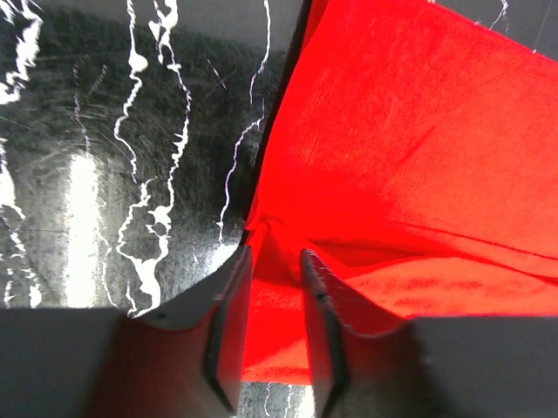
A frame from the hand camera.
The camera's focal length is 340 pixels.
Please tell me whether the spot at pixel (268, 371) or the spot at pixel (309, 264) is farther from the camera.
the spot at pixel (268, 371)

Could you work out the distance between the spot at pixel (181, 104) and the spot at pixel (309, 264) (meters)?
0.093 metres

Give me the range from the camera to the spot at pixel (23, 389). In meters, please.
0.030 metres

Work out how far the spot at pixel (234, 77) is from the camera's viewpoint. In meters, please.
0.156 metres

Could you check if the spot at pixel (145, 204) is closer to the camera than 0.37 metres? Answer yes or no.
yes

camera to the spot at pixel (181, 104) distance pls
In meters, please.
0.153 metres

